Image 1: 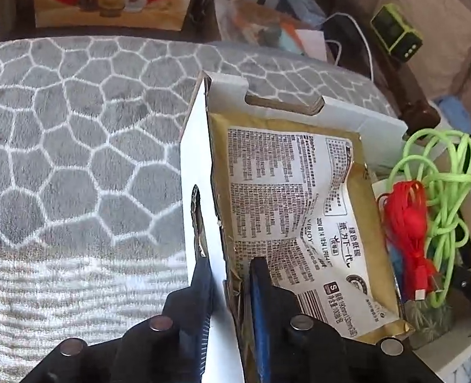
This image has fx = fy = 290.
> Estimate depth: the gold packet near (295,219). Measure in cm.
13.9 centimetres
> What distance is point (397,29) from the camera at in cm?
51.5 centimetres
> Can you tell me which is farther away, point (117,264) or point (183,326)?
point (117,264)
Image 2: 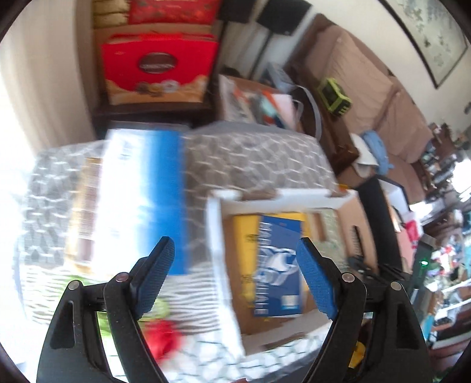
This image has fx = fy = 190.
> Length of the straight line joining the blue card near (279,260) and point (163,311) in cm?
16.2 centimetres
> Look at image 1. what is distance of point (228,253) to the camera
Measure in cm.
10.3 centimetres
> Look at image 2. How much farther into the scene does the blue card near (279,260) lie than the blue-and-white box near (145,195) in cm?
5.4 centimetres
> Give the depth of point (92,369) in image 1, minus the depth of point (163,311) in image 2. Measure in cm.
-11.0 centimetres
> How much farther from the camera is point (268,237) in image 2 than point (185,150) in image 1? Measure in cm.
7.6 centimetres
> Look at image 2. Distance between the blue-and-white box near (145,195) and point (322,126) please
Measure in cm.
62.2 centimetres
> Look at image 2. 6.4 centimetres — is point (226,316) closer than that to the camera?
no
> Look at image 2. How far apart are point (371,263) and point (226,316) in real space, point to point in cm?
25.3 centimetres
